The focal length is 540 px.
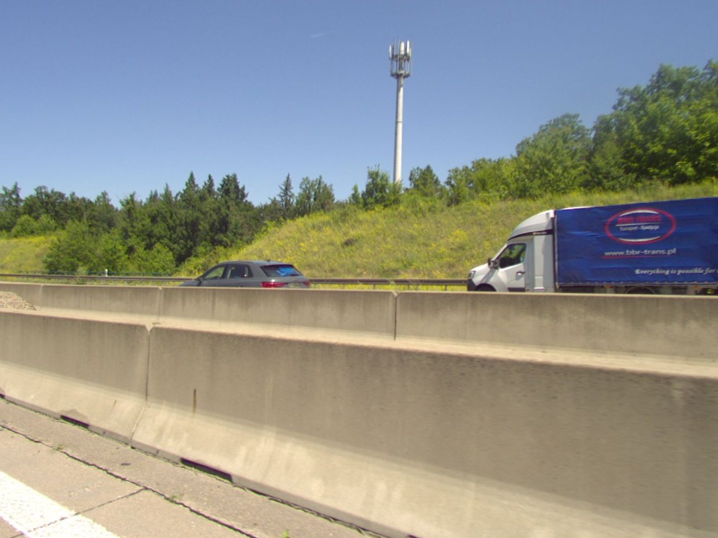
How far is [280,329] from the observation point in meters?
9.11

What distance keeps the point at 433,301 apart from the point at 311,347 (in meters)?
2.20

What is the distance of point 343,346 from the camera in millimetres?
8320

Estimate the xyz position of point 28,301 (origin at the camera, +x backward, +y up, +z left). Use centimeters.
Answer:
(-1530, -96, 984)

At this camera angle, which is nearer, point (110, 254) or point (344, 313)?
point (344, 313)

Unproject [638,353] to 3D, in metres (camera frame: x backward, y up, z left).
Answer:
(-6.00, -0.87, -2.95)

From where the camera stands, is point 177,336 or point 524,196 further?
point 524,196

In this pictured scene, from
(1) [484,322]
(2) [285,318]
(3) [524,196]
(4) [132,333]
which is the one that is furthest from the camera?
(3) [524,196]

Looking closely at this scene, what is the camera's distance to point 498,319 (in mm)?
7027

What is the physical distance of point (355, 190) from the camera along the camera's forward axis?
48657mm

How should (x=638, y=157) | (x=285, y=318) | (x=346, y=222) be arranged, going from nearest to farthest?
(x=285, y=318) < (x=638, y=157) < (x=346, y=222)

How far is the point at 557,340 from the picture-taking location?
655 cm

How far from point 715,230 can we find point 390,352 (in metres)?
10.6

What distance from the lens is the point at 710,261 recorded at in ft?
46.5

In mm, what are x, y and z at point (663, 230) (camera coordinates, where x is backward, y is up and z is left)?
(-14665, 968, -7819)

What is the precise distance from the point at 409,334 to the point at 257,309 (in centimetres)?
313

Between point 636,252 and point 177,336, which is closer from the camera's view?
point 177,336

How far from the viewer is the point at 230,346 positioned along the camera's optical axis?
969 cm

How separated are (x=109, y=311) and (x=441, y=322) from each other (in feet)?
28.8

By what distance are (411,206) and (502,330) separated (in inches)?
1366

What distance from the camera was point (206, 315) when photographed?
33.8ft

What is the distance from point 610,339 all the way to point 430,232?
2876 centimetres

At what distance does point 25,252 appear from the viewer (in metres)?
70.6
